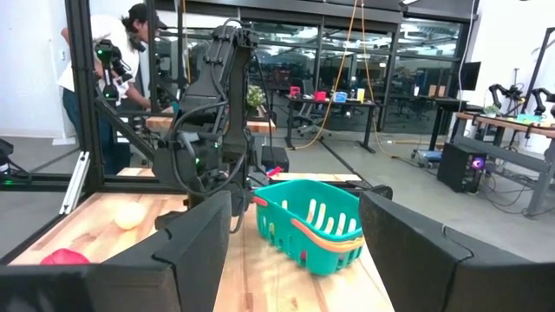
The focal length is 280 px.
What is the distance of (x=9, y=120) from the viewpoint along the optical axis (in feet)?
11.865

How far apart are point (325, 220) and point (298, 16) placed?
4498mm

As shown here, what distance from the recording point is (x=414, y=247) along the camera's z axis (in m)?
0.073

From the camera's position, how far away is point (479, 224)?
8.412ft

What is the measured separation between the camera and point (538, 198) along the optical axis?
276.8 cm

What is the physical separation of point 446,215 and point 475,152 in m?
1.025

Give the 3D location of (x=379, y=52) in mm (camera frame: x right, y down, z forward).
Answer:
(1719, -1739, 4746)

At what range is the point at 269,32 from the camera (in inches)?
179.48

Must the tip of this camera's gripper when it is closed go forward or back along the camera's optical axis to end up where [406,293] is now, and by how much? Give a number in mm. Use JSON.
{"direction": "back", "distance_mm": 32}

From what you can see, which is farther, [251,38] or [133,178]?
[133,178]

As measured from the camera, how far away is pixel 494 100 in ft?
10.794

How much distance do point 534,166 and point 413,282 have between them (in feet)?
12.379

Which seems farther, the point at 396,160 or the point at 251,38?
the point at 396,160

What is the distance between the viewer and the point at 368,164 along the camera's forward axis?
13.251ft

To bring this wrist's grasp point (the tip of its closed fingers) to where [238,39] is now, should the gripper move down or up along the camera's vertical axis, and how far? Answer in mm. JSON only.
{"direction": "up", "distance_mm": 243}

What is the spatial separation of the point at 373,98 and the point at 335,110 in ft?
2.273

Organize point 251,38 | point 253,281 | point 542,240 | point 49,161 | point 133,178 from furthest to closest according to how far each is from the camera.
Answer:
point 49,161 > point 542,240 > point 133,178 > point 251,38 > point 253,281

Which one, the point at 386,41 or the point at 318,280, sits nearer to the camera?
the point at 318,280

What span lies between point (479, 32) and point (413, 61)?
0.977 meters

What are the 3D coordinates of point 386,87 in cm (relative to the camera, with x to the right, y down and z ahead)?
(187.0, -115.7, 484.0)

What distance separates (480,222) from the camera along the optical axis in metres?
2.583

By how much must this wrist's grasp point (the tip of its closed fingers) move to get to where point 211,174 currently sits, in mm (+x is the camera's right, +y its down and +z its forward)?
(-115, 12, 331)

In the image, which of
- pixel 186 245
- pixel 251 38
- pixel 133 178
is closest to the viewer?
pixel 186 245

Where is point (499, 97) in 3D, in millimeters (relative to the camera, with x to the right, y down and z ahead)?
(2647, -688, 3329)

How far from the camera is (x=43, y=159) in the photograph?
10.249 feet

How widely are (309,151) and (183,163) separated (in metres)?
3.999

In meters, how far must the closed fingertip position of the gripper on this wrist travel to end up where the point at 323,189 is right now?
0.495
